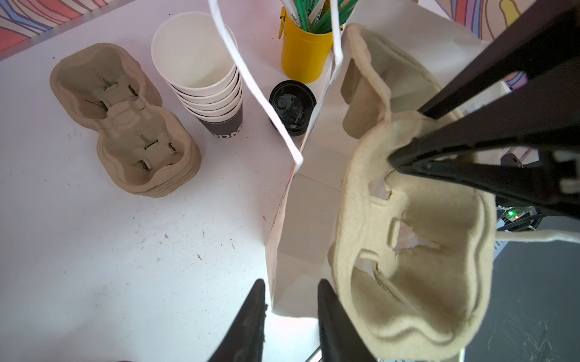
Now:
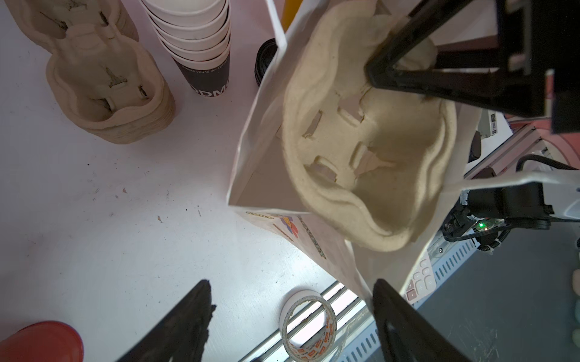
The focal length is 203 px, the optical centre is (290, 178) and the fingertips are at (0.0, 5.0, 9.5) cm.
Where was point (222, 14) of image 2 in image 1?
[234, 78]
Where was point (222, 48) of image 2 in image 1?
[236, 102]
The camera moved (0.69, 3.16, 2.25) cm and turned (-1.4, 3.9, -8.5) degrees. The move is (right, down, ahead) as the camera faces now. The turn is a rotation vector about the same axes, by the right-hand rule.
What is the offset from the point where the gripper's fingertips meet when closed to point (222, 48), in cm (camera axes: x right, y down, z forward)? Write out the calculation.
Same point in image 1: (236, 102)
Lens distortion: small, but non-square pixels can throw off triangulation
Depth by eye ~ 24.6 cm
Right of the camera ~ -8.3 cm
Down from the camera ~ -14.7 cm
Offset = (right, down, depth) - fingertips = (-8.3, -14.7, 24.6) - (0.0, 5.0, 9.5) = (-8.3, -19.7, 15.1) cm
Would closing now pinch that exact spot? no
